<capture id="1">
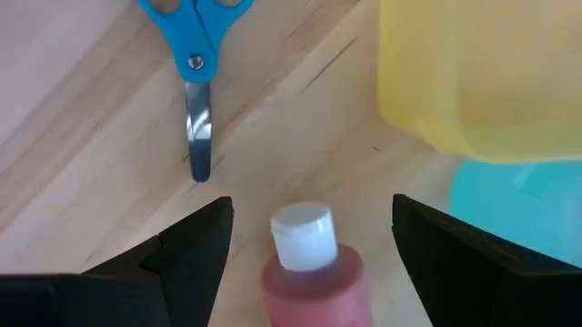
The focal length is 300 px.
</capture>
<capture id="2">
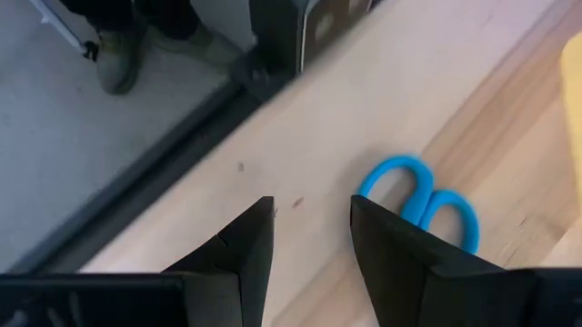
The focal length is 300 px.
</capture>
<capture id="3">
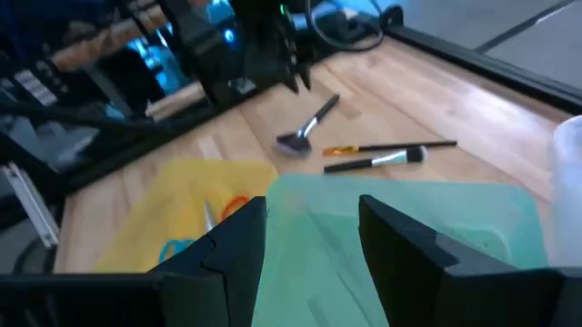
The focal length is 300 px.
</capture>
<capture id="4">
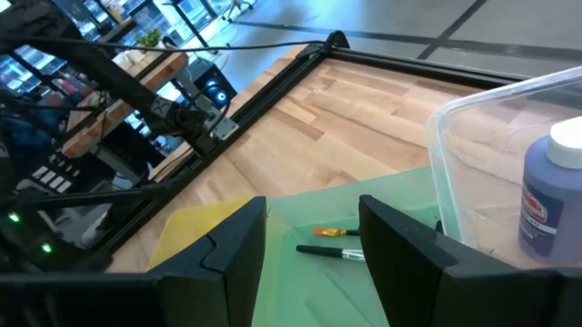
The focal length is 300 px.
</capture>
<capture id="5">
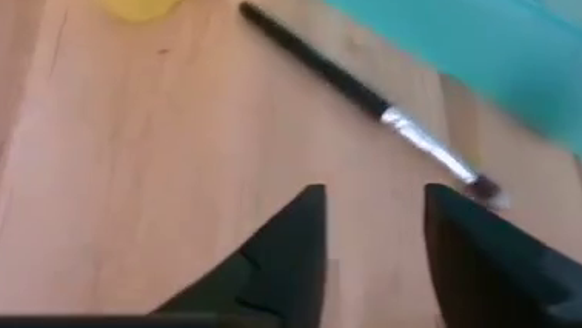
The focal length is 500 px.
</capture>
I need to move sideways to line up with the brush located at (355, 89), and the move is 4 mm to the left.
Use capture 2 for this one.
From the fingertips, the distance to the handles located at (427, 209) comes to 52 mm.
